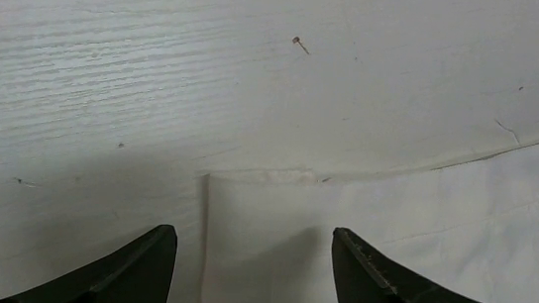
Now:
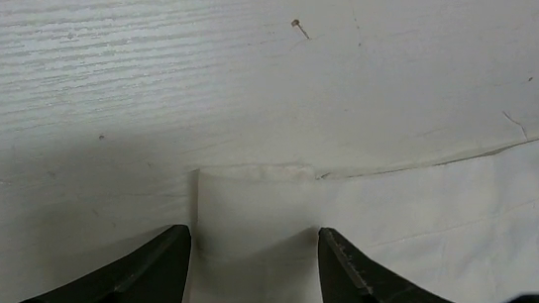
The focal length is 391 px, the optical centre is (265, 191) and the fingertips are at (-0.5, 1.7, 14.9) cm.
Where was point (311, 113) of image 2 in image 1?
[312, 122]
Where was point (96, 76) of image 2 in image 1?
[117, 90]
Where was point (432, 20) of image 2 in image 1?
[425, 35]
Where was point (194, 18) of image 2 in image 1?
[205, 37]
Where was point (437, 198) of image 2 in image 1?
[434, 200]
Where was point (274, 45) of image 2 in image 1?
[278, 60]
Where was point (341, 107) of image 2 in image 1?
[340, 116]
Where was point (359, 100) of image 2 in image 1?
[357, 109]
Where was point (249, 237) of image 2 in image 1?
[256, 236]
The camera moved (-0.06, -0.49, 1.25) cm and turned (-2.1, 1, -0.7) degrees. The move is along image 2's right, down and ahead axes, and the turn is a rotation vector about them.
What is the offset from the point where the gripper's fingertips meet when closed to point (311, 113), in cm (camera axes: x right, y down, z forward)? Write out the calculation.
Same point in image 1: (312, 122)
Lens distortion: small
Corrected for the turn = (312, 122) rotated by (2.1, -1, 0.7) degrees = (306, 108)
Parallax in x = 306 - 311 = -5 px, too small to triangulate
Depth ~ 16.6 cm
Right of the camera = (x - centre x) * depth / focal length = (311 - 265) * 16.6 / 391 = 2.0 cm
Down from the camera = (y - centre y) * depth / focal length = (113 - 191) * 16.6 / 391 = -3.3 cm
Offset = (right, down, depth) - fingertips = (2.0, -3.3, 16.6) - (-0.5, 1.7, 14.9) = (2.5, -5.0, 1.7) cm
Between the fingers? no
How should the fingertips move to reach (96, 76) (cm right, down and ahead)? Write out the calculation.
Same point in image 1: (117, 90)
Lens distortion: small
Corrected for the turn = (117, 90) rotated by (2.1, -1, 0.7) degrees = (109, 72)
Parallax in x = 109 - 96 = 13 px
Pixels from centre = 109 - 265 = -156 px
Depth = (focal length * move right - pixels from centre * move ahead) / parallax = (391 * (-0.06) - (-156) * 1.25) / 13 = (-23.46 - (-195)) / 13 = 171.54 / 13 = 13.2 cm
Right of the camera = (x - centre x) * depth / focal length = (96 - 265) * 13.2 / 391 = -5.7 cm
Down from the camera = (y - centre y) * depth / focal length = (76 - 191) * 13.2 / 391 = -3.9 cm
Offset = (right, down, depth) - fingertips = (-5.7, -3.9, 13.2) - (-0.5, 1.7, 14.9) = (-5.2, -5.6, -1.7) cm
Between the fingers? no
